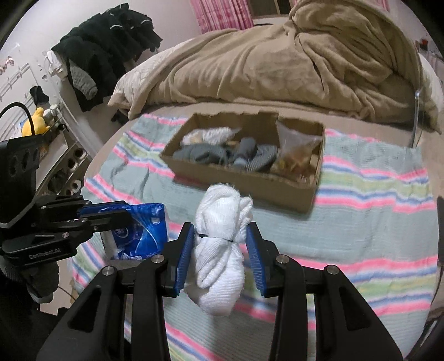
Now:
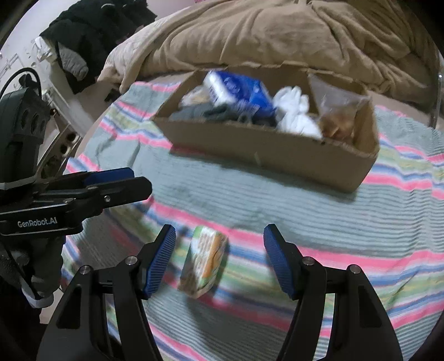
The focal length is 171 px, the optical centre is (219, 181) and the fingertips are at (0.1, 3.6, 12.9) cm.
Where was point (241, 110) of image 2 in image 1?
[221, 155]
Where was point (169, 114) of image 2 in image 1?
[172, 153]
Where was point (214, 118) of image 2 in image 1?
[202, 162]
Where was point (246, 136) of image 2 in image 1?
[224, 174]
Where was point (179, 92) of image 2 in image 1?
[180, 133]
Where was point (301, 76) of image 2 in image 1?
[273, 121]
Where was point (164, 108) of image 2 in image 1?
[169, 147]
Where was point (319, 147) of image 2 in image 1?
[270, 182]
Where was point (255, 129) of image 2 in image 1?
[229, 171]
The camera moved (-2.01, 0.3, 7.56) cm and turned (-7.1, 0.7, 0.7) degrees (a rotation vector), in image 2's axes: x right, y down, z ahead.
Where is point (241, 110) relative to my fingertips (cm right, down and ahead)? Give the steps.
Match in image 1: (221, 155)
Lens distortion: too large to triangulate
Estimated depth ≈ 14.6 cm
Right of the camera ≈ 2.0 cm
Down from the camera ≈ -6.5 cm
From the fingertips = (right, down, depth) - fingertips = (2.0, -6.5, 14.6) - (0.1, 3.6, 12.9) = (1.9, -10.1, 1.7) cm
Between the fingers? no
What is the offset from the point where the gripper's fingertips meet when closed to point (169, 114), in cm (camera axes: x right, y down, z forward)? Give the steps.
Match in image 1: (172, 153)
Lens distortion: too large to triangulate
Estimated depth ≈ 22.4 cm
Right of the camera ≈ -7.2 cm
Down from the camera ≈ -9.6 cm
From the fingertips = (right, down, depth) - fingertips = (-7.2, -9.6, 22.4) - (0.1, 3.6, 12.9) = (-7.3, -13.2, 9.5) cm
Between the fingers? no
